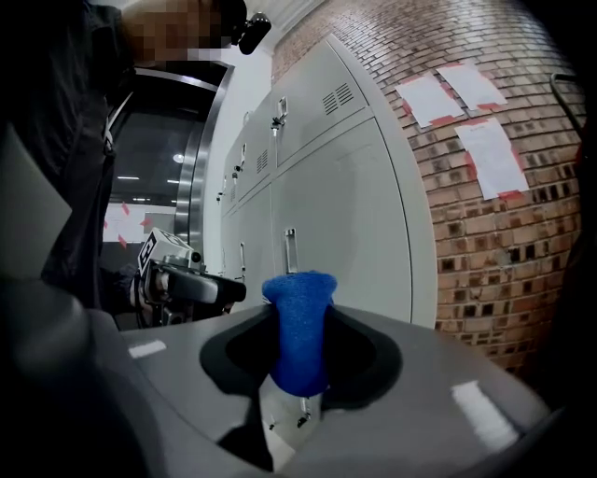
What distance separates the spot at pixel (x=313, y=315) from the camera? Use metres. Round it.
0.09 metres
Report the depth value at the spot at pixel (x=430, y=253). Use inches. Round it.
5 inches
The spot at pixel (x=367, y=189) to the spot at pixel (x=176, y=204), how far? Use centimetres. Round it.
111 centimetres
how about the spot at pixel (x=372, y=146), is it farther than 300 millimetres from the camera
nope
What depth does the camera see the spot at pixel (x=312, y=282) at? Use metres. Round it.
0.10 metres
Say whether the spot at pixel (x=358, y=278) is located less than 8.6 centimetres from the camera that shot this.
nope
